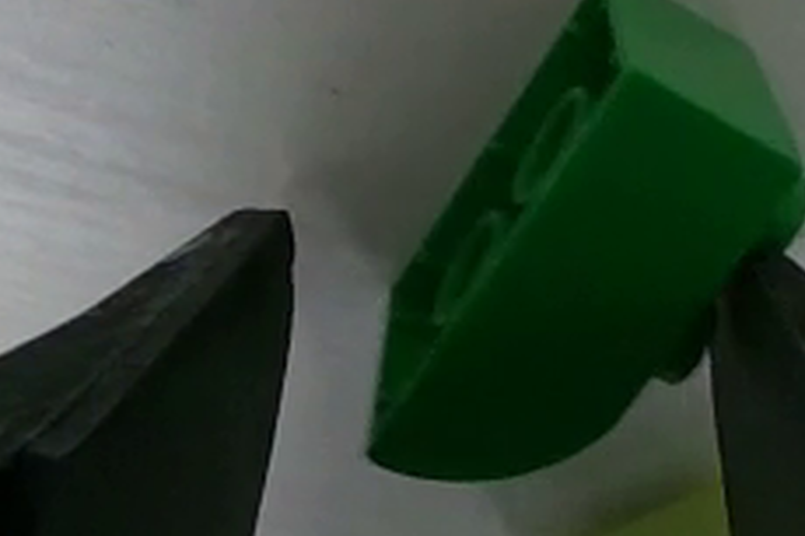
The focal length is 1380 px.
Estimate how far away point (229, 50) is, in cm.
15.0
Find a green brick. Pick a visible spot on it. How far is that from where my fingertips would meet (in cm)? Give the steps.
Where the fingertips would meet: pixel (489, 254), depth: about 14.9 cm
Green brick: pixel (642, 166), depth: about 12.4 cm
Forward = object depth - fingertip depth = 12.4 - 14.9 = -2.5 cm
Right of the fingertips: about 1.5 cm
Down from the fingertips: about -1.1 cm
Total distance = sqrt(forward^2 + right^2 + down^2) = sqrt((-2.5)^2 + 1.5^2 + (-1.1)^2) = 3.1 cm
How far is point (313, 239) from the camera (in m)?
0.159
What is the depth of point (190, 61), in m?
0.150
